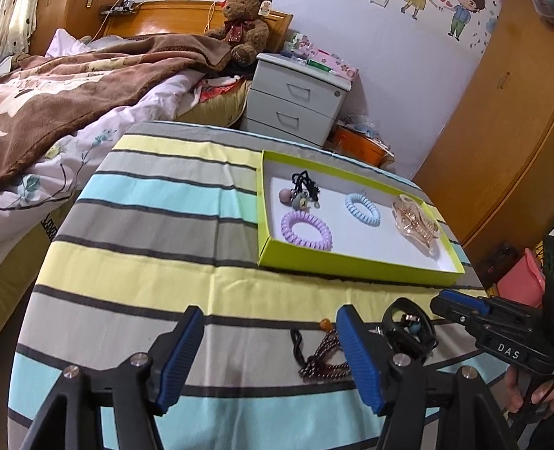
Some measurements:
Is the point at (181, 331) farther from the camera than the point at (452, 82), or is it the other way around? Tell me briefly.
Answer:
The point at (452, 82), I'd say.
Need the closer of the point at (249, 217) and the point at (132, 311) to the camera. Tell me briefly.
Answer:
Going with the point at (132, 311).
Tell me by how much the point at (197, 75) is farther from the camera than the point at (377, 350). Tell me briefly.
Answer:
I'd say 70.2 centimetres.
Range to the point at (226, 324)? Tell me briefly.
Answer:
Depth: 16.6 centimetres.
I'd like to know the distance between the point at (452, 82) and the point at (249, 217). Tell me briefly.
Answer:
~155.3 centimetres
